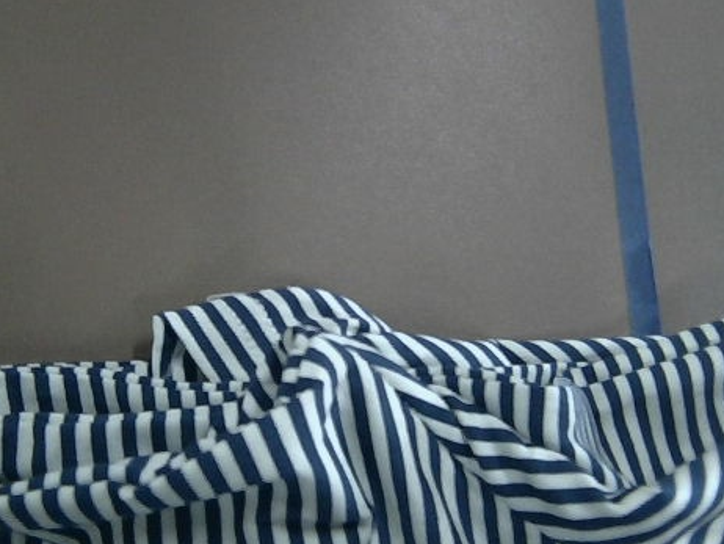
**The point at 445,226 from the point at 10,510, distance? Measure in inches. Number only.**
5.3

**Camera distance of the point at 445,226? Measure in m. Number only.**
0.212

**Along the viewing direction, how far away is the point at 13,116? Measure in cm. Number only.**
18.7

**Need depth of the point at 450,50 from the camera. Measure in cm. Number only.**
22.5

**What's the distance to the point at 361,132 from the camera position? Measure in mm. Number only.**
212

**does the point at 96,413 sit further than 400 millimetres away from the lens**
Nope

